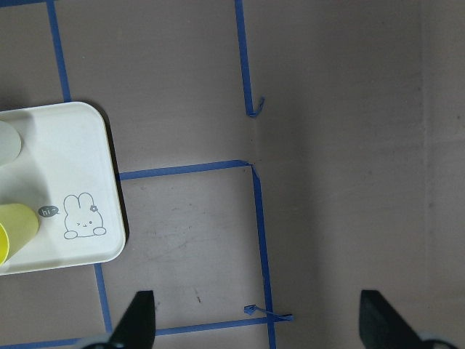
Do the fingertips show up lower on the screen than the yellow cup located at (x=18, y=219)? yes
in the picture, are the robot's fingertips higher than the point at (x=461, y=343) yes
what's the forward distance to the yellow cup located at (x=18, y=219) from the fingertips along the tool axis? 26.3 centimetres
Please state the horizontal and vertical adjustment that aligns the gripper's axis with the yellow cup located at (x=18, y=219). left by 28.9 centimetres, down by 2.9 centimetres
